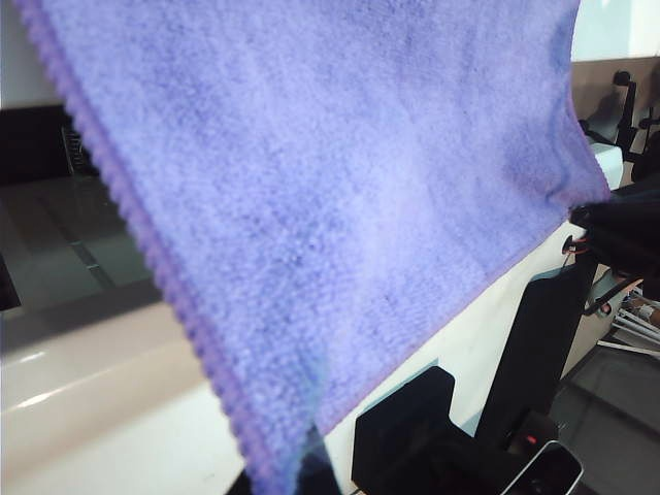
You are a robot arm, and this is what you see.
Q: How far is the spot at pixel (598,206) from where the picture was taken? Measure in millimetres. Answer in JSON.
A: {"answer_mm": 285}
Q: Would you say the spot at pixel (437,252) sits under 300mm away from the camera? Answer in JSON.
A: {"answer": true}
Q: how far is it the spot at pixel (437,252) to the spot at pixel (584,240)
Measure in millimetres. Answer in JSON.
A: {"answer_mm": 342}
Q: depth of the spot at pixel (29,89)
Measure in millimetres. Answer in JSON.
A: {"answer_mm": 114}
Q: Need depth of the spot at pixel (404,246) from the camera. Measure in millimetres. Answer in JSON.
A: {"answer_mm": 178}
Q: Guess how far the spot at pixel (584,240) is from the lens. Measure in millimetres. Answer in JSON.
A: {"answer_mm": 470}
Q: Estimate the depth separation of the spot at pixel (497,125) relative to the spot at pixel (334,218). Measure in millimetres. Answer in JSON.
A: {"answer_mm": 85}
